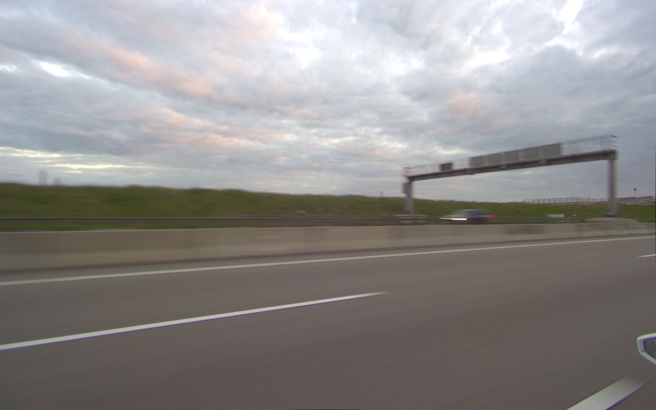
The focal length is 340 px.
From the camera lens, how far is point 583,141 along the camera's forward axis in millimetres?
26438

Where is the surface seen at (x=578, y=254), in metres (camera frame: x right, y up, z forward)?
(8.86, -1.61, 11.99)

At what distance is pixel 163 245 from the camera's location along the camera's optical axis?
342 inches

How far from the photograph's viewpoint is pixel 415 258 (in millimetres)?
10249

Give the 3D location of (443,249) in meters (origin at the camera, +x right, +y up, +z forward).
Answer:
(4.20, -1.50, 12.47)

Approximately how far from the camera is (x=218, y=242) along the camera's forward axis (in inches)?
368

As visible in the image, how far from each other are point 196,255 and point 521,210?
60.1 m

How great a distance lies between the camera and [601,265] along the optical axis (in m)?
9.66

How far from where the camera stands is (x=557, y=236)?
60.6ft

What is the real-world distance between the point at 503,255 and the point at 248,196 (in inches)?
1088

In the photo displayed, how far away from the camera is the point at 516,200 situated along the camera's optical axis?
62.0 meters

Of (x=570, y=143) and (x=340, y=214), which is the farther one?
(x=340, y=214)

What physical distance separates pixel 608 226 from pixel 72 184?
4079 centimetres

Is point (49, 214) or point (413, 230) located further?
point (49, 214)

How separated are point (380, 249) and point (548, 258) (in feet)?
17.5

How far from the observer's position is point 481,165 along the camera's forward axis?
3325cm

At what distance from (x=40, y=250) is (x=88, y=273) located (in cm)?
136

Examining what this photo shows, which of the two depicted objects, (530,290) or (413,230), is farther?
(413,230)

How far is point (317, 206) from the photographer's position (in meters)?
37.5

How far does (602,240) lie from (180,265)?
67.7ft

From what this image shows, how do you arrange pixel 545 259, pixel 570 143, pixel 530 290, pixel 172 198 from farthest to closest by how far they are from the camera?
pixel 172 198, pixel 570 143, pixel 545 259, pixel 530 290

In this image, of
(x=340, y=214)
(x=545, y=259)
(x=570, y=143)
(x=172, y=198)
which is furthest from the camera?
(x=340, y=214)

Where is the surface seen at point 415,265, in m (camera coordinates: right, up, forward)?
(2.24, -1.49, 8.89)
